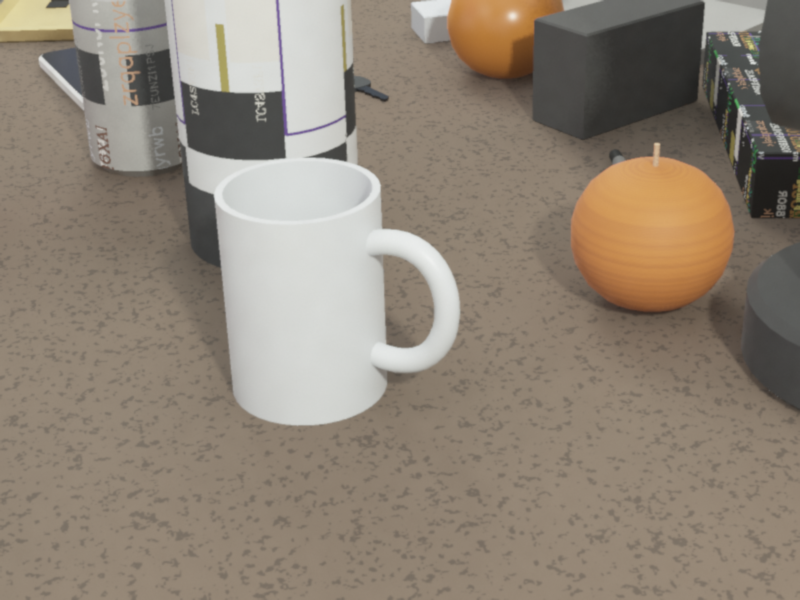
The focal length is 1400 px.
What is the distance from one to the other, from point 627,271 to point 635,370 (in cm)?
4.4

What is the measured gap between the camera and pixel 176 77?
2.173ft

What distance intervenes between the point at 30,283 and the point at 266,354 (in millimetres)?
185

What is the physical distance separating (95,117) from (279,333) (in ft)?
0.958

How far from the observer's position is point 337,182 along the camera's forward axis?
0.577 metres

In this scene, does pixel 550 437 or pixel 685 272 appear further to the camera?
pixel 685 272

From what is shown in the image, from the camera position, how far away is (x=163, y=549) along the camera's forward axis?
0.495m

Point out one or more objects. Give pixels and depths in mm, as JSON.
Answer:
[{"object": "mug", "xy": [317, 290], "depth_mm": 536}, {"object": "box", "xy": [750, 126], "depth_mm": 740}]

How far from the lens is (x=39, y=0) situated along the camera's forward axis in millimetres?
1084

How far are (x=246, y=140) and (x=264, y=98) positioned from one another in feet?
0.075

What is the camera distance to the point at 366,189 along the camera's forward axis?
56.4cm

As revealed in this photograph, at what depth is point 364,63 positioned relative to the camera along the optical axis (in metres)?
0.966

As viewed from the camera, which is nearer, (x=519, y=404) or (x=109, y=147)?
(x=519, y=404)

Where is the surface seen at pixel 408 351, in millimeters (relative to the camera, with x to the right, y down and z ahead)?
(3, 21, 559)

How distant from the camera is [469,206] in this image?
0.749 m

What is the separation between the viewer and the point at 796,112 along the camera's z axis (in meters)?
0.536

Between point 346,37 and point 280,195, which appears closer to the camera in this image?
point 280,195

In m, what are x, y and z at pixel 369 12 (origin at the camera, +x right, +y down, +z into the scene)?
(-0.023, -0.221, 1.074)
